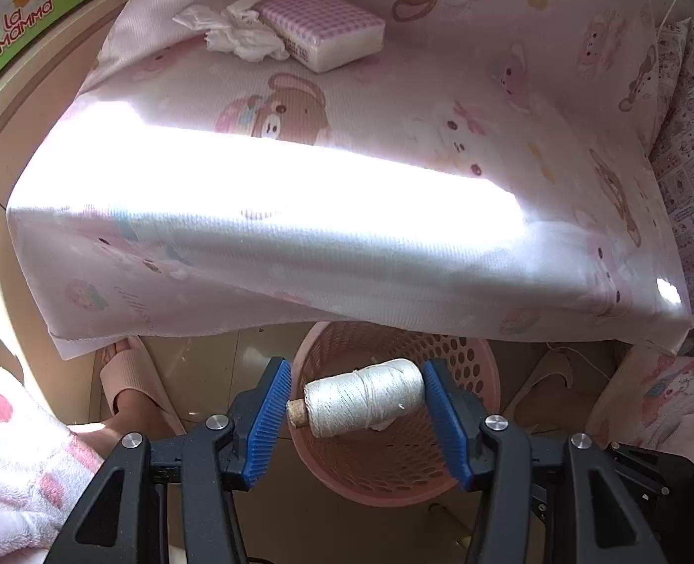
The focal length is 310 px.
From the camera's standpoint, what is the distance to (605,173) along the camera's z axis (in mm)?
184

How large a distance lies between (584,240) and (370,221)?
134mm

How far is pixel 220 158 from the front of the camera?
110mm

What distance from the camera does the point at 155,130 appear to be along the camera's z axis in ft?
0.361

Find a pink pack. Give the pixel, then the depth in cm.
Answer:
[327, 29], 12.1 cm

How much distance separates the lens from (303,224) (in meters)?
0.105

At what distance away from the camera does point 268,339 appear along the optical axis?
1.651 ft

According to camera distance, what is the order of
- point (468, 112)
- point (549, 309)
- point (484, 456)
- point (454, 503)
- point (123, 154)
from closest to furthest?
1. point (484, 456)
2. point (123, 154)
3. point (549, 309)
4. point (468, 112)
5. point (454, 503)

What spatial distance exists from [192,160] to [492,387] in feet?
1.187

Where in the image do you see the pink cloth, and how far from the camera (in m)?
(406,262), 0.111 m

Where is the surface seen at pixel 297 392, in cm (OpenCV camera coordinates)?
(-4.9, 10.8, 28.3)

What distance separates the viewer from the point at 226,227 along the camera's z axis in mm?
101

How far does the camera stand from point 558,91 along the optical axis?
0.640 feet

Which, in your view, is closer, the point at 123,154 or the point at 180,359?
the point at 123,154

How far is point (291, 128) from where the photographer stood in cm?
12.2

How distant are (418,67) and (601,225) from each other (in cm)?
16.6

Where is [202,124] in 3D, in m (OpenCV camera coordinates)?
(-0.067, -0.073, 0.115)

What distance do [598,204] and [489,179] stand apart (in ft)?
0.370

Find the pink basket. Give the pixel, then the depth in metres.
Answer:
[476, 376], 0.347 metres

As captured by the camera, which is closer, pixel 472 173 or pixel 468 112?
pixel 472 173
